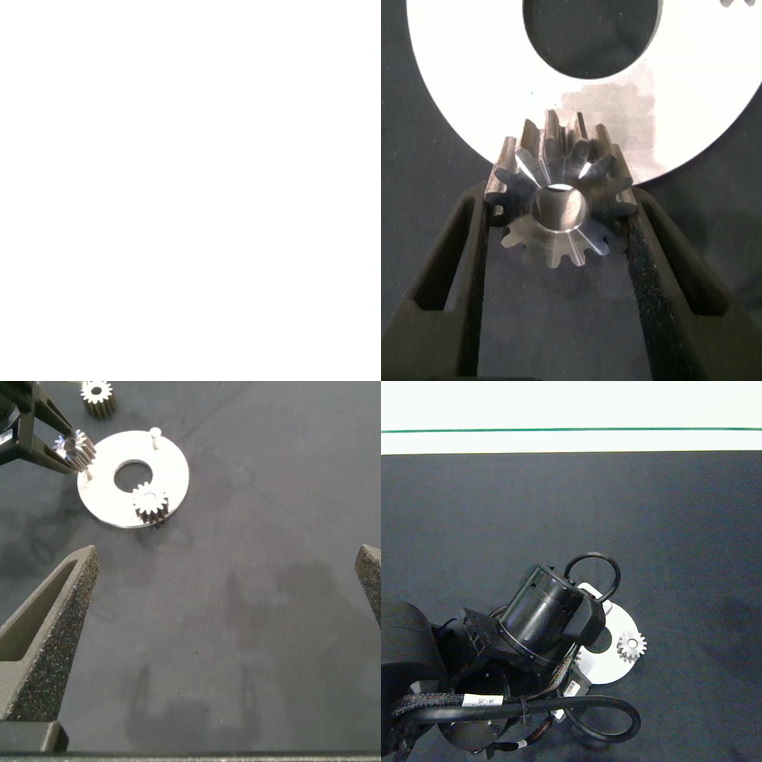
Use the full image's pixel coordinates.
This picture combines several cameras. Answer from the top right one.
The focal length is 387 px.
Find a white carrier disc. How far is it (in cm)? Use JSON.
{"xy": [475, 67], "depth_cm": 15.0}
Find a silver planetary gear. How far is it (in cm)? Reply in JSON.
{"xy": [557, 203], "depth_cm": 11.4}
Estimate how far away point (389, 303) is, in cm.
18.8
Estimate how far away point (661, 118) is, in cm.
15.1
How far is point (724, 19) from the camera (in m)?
0.14
